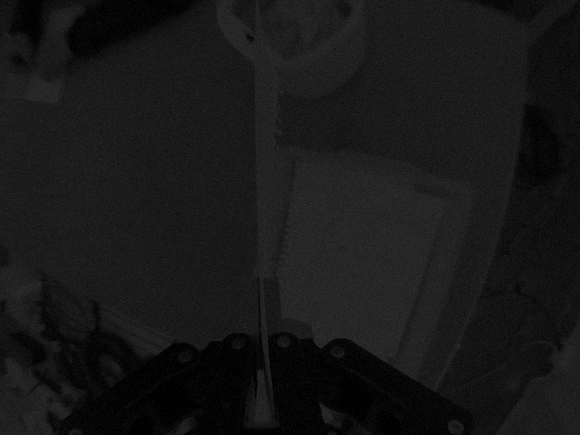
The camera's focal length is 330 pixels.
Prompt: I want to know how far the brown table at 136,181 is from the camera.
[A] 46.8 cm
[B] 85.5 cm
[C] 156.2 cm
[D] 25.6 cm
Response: A

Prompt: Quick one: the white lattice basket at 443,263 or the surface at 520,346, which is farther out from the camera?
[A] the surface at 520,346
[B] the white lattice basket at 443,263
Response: A

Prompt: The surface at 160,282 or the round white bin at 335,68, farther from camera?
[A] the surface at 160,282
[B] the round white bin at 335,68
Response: A

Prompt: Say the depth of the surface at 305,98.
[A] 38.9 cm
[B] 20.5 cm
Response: A

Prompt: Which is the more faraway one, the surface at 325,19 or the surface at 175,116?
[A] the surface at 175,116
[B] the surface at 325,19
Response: A

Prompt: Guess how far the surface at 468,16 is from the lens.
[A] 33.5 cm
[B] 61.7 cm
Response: A

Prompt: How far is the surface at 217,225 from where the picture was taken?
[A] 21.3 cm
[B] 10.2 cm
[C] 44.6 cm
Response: C

